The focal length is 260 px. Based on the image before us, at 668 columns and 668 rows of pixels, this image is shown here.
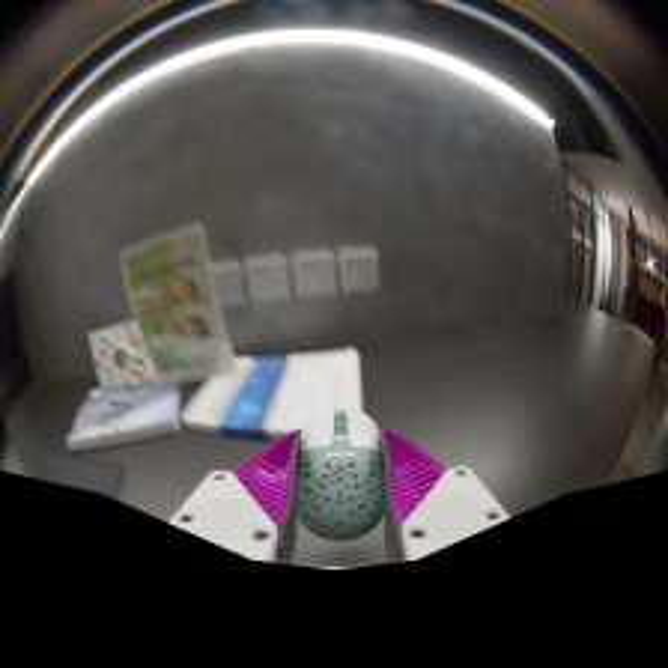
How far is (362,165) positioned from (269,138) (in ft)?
0.703

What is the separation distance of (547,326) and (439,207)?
0.596 metres

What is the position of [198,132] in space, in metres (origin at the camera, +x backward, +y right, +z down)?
(-0.383, -0.306, -0.450)

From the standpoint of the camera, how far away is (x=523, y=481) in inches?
9.02

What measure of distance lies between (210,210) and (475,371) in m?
0.667

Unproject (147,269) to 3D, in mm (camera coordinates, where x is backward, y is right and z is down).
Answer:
(-413, -377, -128)

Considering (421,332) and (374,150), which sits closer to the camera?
(374,150)

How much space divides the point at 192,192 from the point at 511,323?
97.4 cm

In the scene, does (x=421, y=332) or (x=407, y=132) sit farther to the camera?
(x=421, y=332)

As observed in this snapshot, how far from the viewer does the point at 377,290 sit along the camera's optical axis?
0.602 metres

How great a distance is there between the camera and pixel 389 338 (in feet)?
2.141

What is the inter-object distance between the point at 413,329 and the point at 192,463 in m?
0.579

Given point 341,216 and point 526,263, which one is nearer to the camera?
point 341,216

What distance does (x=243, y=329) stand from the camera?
57.3 cm

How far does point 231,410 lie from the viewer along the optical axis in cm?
39.4

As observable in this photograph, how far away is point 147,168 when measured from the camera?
38.3cm

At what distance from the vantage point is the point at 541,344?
58.1cm

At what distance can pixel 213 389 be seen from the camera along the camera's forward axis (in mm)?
451

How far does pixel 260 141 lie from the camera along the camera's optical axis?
429 mm

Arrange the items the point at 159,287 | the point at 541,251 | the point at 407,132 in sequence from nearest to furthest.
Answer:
the point at 159,287
the point at 407,132
the point at 541,251

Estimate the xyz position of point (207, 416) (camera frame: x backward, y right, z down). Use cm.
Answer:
(-37.9, -21.0, 13.7)

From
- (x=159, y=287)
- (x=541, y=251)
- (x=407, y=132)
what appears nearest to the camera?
(x=159, y=287)

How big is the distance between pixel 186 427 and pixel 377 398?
1.132ft
